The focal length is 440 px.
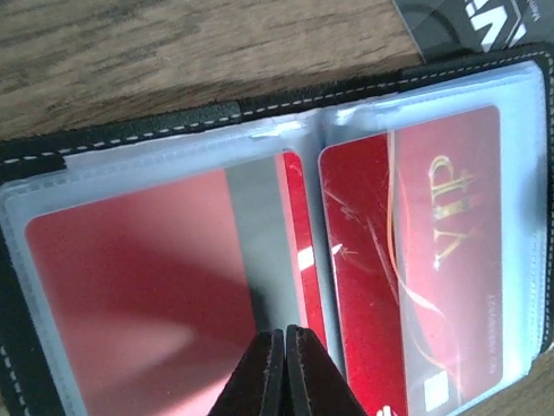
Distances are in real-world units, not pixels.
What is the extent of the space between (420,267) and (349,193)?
0.096ft

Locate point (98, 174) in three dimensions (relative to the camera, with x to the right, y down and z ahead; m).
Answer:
(-0.032, -0.006, 0.080)

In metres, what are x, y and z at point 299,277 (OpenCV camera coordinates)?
(0.005, 0.015, 0.100)

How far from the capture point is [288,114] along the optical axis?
3.71 inches

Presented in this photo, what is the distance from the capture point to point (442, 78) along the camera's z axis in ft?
0.35

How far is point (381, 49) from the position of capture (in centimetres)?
10.7

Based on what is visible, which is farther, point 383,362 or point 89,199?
point 383,362

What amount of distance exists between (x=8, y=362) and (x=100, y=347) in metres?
0.02

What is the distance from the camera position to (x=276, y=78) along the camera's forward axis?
9.8 cm

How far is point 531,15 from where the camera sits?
0.404 feet

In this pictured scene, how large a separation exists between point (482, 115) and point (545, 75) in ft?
0.11

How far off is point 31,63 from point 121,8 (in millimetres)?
19

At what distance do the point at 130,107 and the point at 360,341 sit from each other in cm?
7.5

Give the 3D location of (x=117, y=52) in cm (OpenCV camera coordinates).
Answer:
(-3.1, -3.0, 8.5)

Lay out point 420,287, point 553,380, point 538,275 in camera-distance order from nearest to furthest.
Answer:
point 420,287 → point 538,275 → point 553,380

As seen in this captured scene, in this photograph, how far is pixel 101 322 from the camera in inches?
3.36

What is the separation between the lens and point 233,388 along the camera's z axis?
0.07 meters

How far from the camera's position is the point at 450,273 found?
0.12 m

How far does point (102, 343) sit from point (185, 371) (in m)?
0.02

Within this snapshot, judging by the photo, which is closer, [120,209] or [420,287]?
[120,209]

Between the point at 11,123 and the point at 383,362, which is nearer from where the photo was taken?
the point at 11,123

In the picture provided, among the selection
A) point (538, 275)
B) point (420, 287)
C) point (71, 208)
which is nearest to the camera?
point (71, 208)

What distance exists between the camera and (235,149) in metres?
0.09
